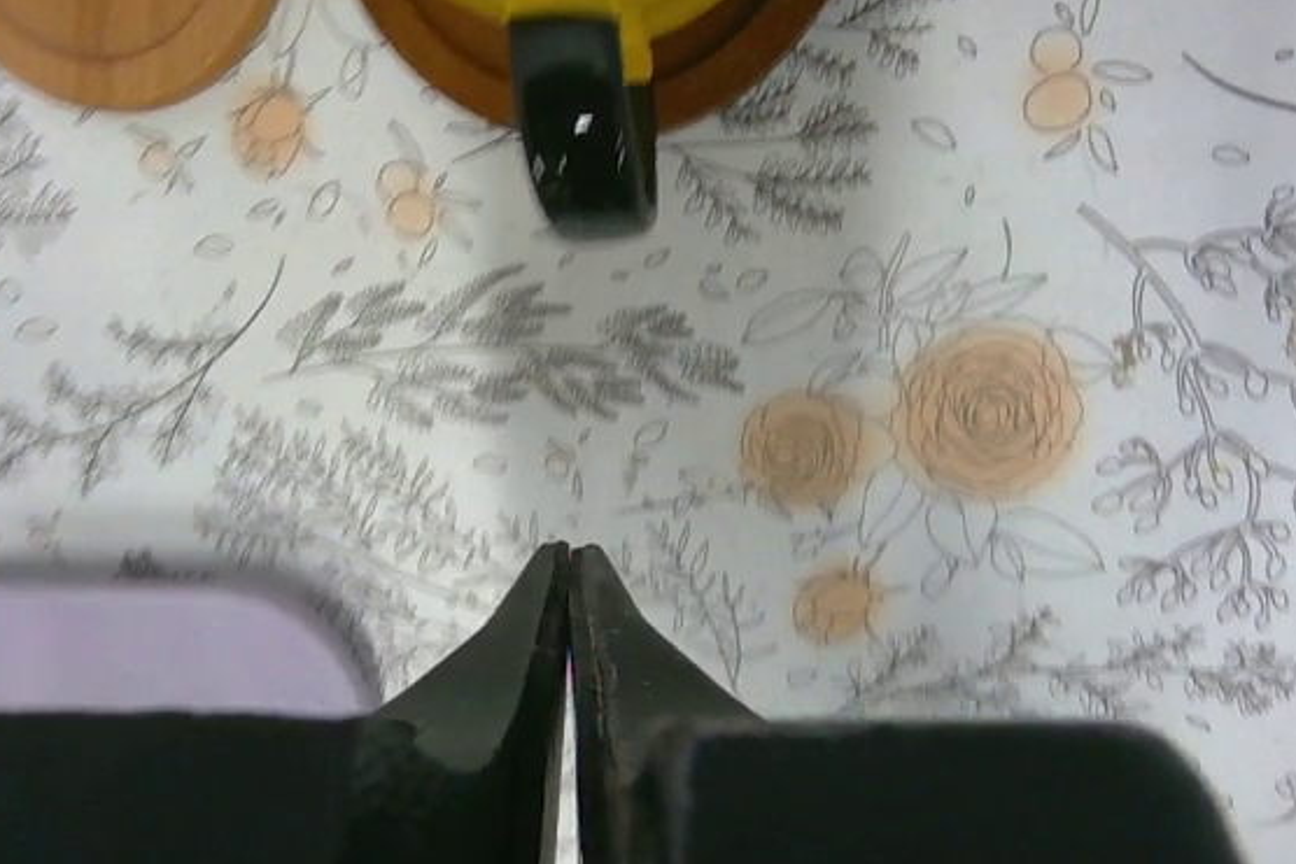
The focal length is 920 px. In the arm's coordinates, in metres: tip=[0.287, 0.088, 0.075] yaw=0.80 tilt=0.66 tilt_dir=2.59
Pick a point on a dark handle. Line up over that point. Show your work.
Dark handle: at (583, 119)
Spot straight below the gripper: (622, 462)
Error right in the image ≈ 0.005 m (as if seen from straight overhead; perspective puts the point's pixel left of the landing spot)
Error up in the image ≈ 0.066 m
Image right, in the arm's axes = (cos(yaw), sin(yaw)) = (cos(0.80), sin(0.80)) = (0.697, 0.717)
Image up, in the arm's axes = (-sin(yaw), cos(yaw)) = (-0.717, 0.697)
Move = error right * image right + error up * image up = 0.005 * (0.697, 0.717) + 0.066 * (-0.717, 0.697) = (-0.044, 0.050) m
Goal = tip + move = (0.287, 0.088) + (-0.044, 0.050) = (0.243, 0.138) m
Length of the move = sqrt((-0.044)^2 + 0.050^2) = 0.067 m
Lined up before moving (within 0.02 m)? 0.067 >= 0.02, so no
